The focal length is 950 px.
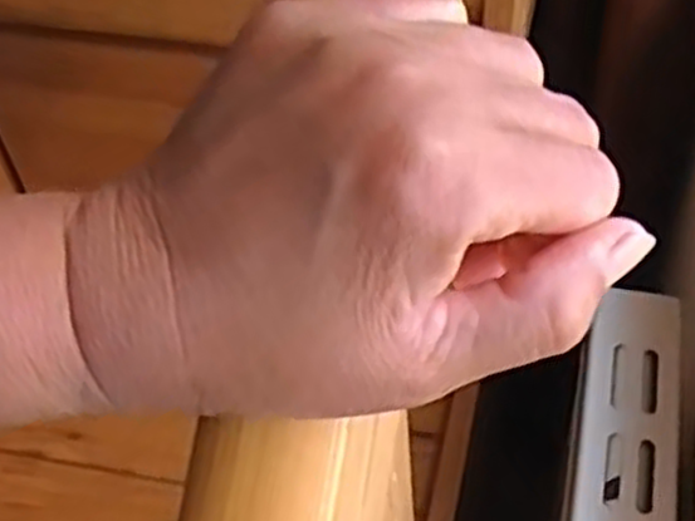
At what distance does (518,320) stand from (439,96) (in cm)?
5.0

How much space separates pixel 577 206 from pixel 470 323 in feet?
0.11

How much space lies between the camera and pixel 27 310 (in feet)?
0.67

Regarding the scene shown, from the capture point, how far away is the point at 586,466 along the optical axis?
57.8cm

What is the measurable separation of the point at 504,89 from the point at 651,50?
62.4cm

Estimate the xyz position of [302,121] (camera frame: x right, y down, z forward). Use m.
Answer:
(-0.009, -0.028, 0.193)

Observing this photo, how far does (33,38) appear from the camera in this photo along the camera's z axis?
80.3 cm

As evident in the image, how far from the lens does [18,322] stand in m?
0.20

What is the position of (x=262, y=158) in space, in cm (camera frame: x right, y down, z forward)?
(-1.7, -2.1, 19.6)

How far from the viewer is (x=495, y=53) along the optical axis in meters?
0.22

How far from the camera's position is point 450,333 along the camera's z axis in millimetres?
203

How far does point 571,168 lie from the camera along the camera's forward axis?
0.645 feet

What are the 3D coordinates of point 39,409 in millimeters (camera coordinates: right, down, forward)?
(-65, 31, 212)

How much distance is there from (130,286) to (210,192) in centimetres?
2.5

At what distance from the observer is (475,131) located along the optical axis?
0.19m

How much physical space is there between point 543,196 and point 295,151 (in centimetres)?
5.1

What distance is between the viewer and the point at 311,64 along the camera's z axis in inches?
7.89

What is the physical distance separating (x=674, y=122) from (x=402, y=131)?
68.1 cm
